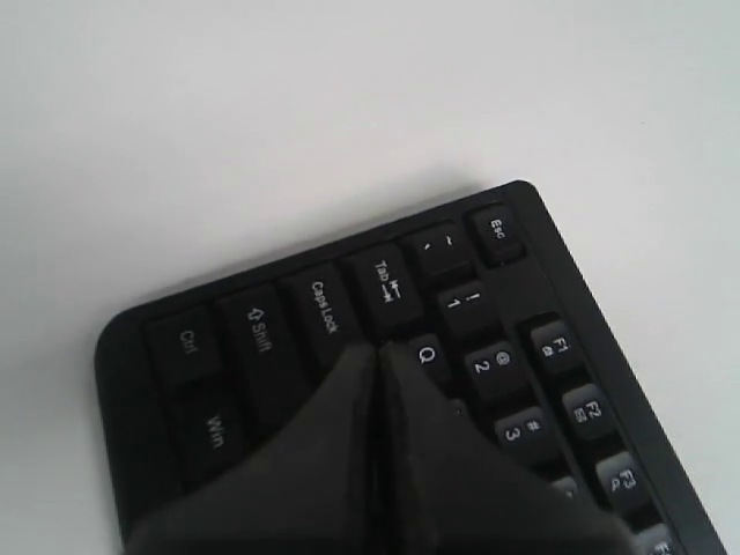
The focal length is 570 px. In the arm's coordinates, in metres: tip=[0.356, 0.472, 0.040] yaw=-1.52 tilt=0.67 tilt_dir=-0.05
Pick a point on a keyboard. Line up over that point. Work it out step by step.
Keyboard: at (471, 280)
Going straight down, the gripper lands at: (356, 420)
Gap right in the picture ≈ 0.032 m
Gap up in the picture ≈ 0.040 m
Picture right, in the arm's axes = (cos(yaw), sin(yaw)) = (cos(-1.52), sin(-1.52)) = (0.051, -0.999)
Picture up, in the arm's axes = (-sin(yaw), cos(yaw)) = (0.999, 0.051)
Move = gap right * picture right + gap up * picture up = 0.032 * (0.051, -0.999) + 0.040 * (0.999, 0.051) = (0.042, -0.030) m
Goal = tip + move = (0.356, 0.472) + (0.042, -0.030) = (0.398, 0.442) m
Distance to move = sqrt(0.042^2 + (-0.030)^2) = 0.052 m
Lined up already (within 0.02 m)? 0.052 >= 0.02, so no
